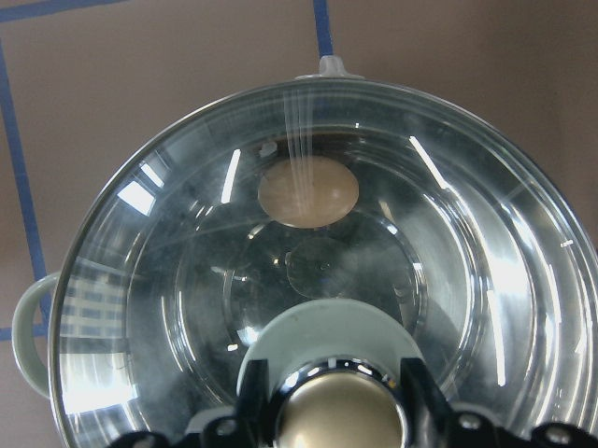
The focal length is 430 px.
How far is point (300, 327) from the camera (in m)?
0.153
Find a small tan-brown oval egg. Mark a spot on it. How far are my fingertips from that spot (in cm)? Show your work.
Where the fingertips would meet: at (333, 383), depth ≈ 16.0 cm
Small tan-brown oval egg: at (309, 192), depth ≈ 24.6 cm
Forward = object depth - fingertip depth = 24.6 - 16.0 = 8.6 cm
Right of the fingertips ≈ -0.8 cm
Down from the fingertips ≈ -7.6 cm
Total distance = √(forward² + right² + down²) = √(8.6² + (-0.8)² + (-7.6)²) = 11.5 cm
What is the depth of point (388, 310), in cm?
28.7
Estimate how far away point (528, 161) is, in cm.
18.1
